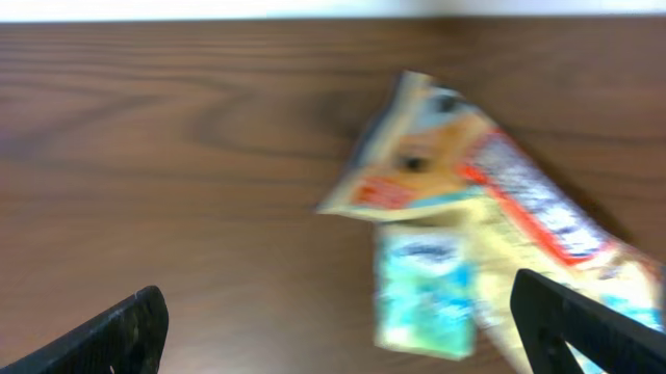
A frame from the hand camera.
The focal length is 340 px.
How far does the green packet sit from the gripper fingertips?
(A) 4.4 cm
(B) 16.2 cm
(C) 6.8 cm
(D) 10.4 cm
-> (B)
